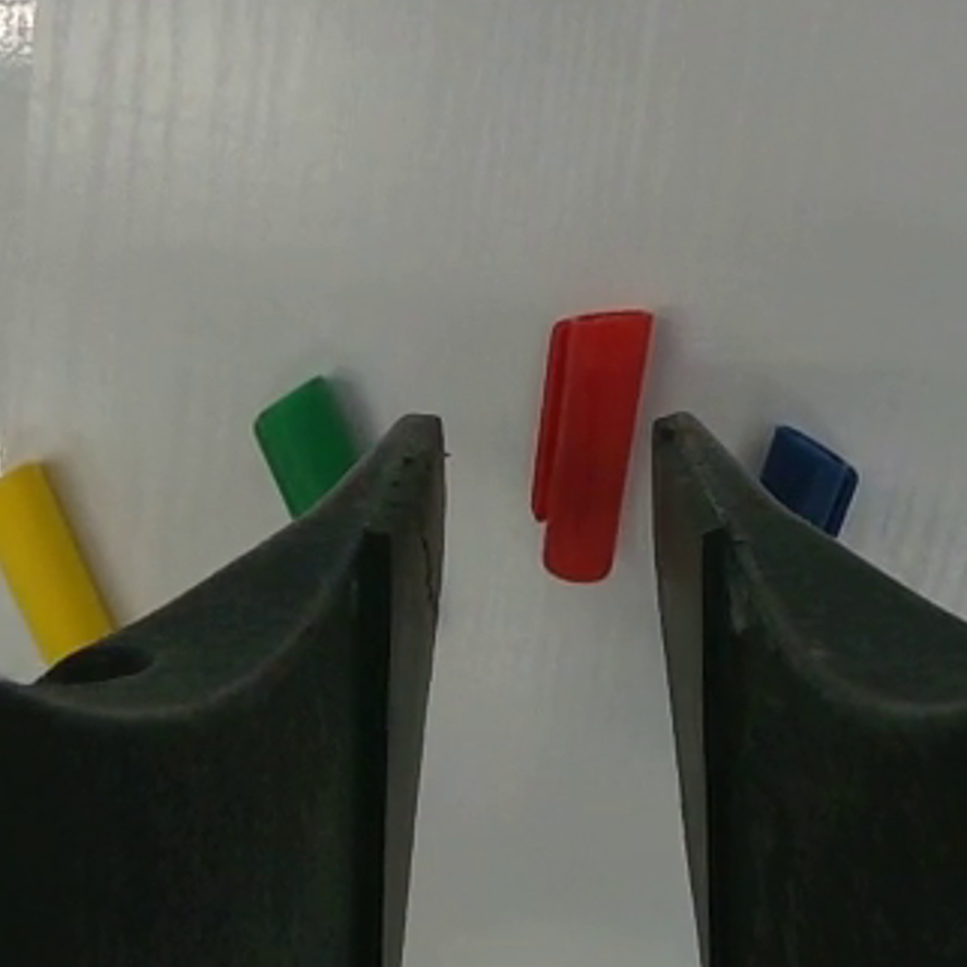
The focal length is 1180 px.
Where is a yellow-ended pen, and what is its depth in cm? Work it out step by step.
Position in the image: (16, 509)
Opposite edges: (8, 578), (77, 543)
Size in pixels = sqrt((77 - 8)**2 + (578 - 543)**2) = 77 px
Real size ~ 1.2 cm
Distance from the camera = focal length * real size / size in pixels = 1180 * 1.2 / 77 = 18.4 cm
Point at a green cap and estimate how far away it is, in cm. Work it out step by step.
Position in the image: (304, 433)
Opposite edges: (267, 464), (349, 427)
Size in pixels = sqrt((349 - 267)**2 + (464 - 427)**2) = 90 px
Real size ~ 1.3 cm
Distance from the camera = focal length * real size / size in pixels = 1180 * 1.3 / 90 = 17.0 cm
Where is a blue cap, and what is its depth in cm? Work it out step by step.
Position in the image: (806, 475)
Opposite edges: (770, 454), (849, 504)
Size in pixels = sqrt((849 - 770)**2 + (504 - 454)**2) = 93 px
Real size ~ 1.4 cm
Distance from the camera = focal length * real size / size in pixels = 1180 * 1.4 / 93 = 17.8 cm
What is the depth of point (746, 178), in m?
0.172
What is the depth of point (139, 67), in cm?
17.7
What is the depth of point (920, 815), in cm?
4.8
